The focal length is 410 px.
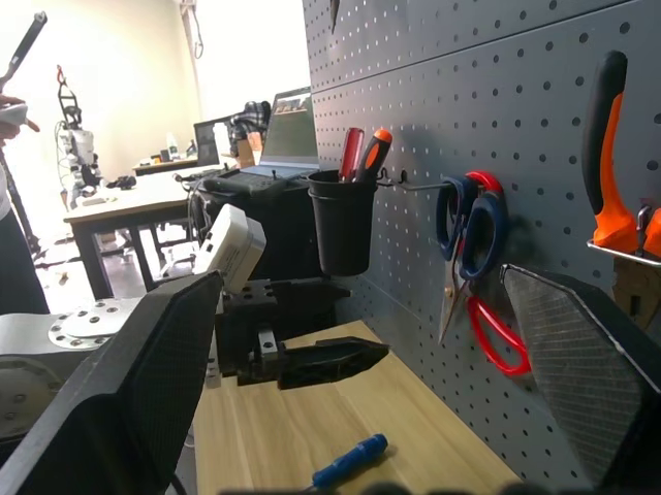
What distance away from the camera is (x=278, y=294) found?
28.9 centimetres

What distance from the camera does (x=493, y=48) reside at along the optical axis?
1.025 ft

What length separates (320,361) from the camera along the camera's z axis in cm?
28.3

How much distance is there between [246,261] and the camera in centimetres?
26.0

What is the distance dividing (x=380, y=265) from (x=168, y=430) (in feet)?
1.744

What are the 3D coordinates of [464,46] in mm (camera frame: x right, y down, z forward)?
(118, -170, 342)

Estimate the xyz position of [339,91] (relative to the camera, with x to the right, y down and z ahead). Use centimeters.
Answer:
(2.2, -24.2, 63.0)

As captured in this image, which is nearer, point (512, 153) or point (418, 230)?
point (512, 153)

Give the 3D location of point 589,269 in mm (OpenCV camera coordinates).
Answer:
(179, 15, 273)

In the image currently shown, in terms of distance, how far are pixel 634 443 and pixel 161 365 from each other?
0.255ft

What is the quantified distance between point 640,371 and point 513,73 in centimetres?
29.5

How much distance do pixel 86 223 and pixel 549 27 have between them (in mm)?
1208

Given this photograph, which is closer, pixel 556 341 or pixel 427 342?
pixel 556 341

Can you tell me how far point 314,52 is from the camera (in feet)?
2.225

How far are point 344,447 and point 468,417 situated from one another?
0.462 feet

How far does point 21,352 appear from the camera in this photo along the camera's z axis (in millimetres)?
215

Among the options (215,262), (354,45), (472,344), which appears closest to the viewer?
(215,262)

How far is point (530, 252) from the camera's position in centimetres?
32.2

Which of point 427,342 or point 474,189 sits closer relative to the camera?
point 474,189

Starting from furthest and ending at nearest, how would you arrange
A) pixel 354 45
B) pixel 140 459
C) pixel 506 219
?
pixel 354 45
pixel 506 219
pixel 140 459

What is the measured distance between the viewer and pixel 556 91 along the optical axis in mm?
271

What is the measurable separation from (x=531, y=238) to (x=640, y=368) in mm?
281

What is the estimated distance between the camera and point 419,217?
18.04 inches
